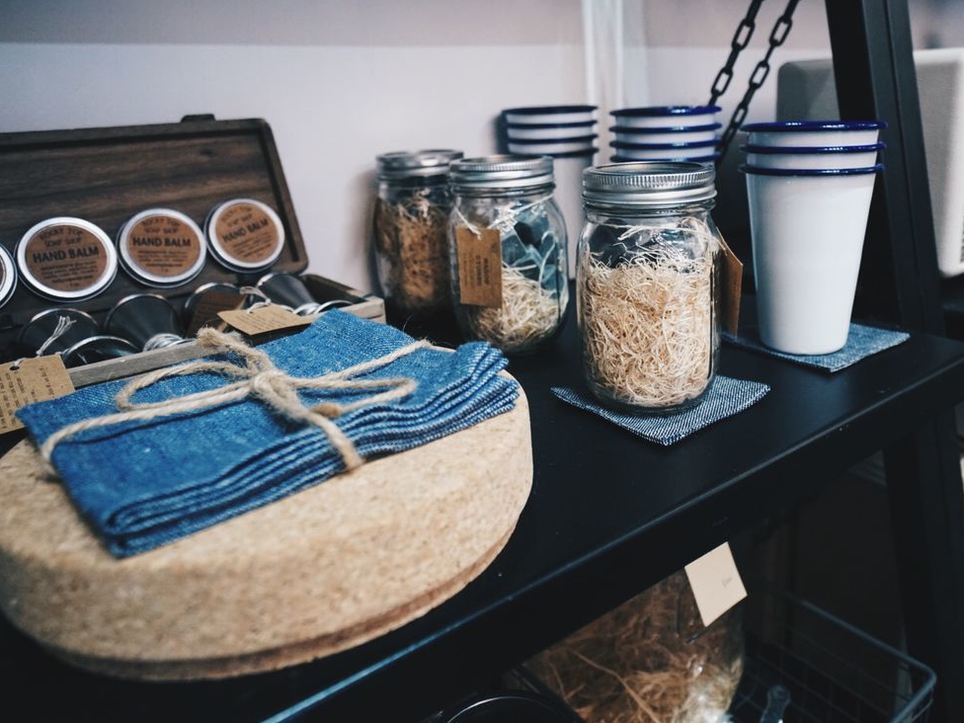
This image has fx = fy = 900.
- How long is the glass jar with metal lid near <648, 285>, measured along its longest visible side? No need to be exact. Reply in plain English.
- 12 cm, roughly.
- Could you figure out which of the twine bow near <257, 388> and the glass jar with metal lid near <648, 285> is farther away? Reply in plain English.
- Probably the glass jar with metal lid.
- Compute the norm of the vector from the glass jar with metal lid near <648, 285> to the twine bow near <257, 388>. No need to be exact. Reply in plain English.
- Close to 18 cm.
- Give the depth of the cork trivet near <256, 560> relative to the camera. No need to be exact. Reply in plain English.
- It's about 29 cm away.
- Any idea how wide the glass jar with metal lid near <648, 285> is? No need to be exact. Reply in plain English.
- Maybe 7 cm.
